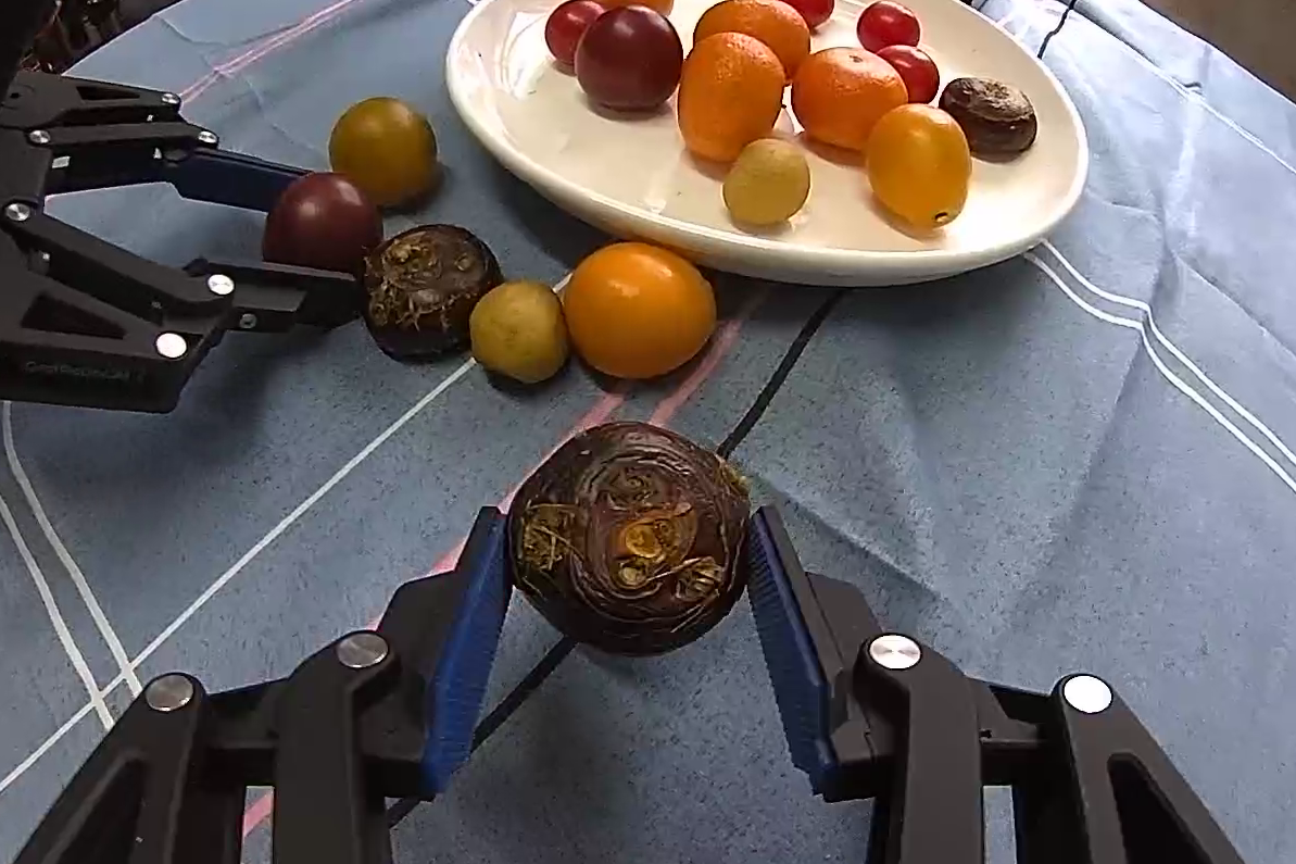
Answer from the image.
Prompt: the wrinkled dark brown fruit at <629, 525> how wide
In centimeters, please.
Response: 4.1 cm

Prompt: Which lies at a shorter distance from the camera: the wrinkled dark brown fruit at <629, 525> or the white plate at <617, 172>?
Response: the wrinkled dark brown fruit

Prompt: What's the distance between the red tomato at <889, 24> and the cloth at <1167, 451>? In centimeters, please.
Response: 21.6 cm

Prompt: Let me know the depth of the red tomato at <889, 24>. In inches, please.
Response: 10.4 in

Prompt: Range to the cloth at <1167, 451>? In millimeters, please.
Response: 162 mm

